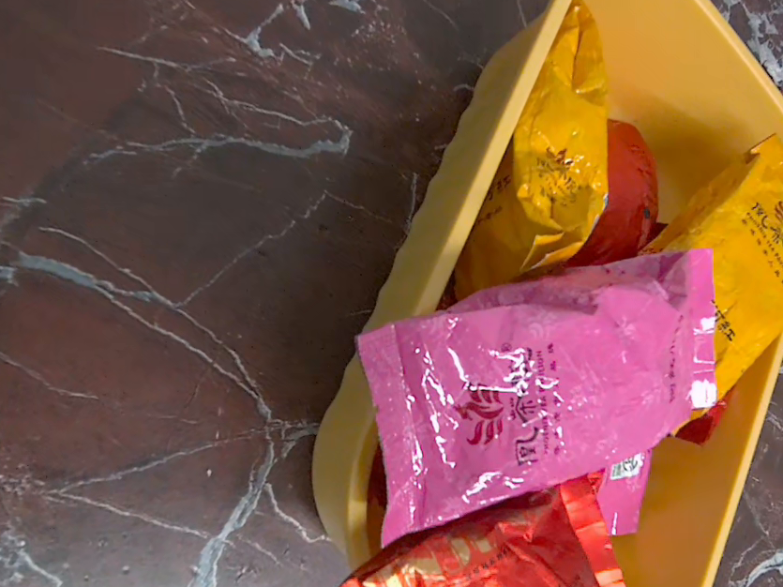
Judging by the image, how wide do you think the pink sachet at <535, 384> is?
A. 124 mm
B. 82 mm
C. 54 mm
D. 36 mm
C
I want to know how far the yellow storage box at <698, 96> is from the camera.
A. 155 mm
B. 276 mm
B
Camera distance of the pink sachet at <535, 384>?
A. 237 mm
B. 169 mm
C. 121 mm
D. 86 mm
B
dist the yellow storage box at <698, 96> to the pink sachet at <535, 384>?
A. 182 mm
B. 271 mm
C. 122 mm
D. 405 mm
A
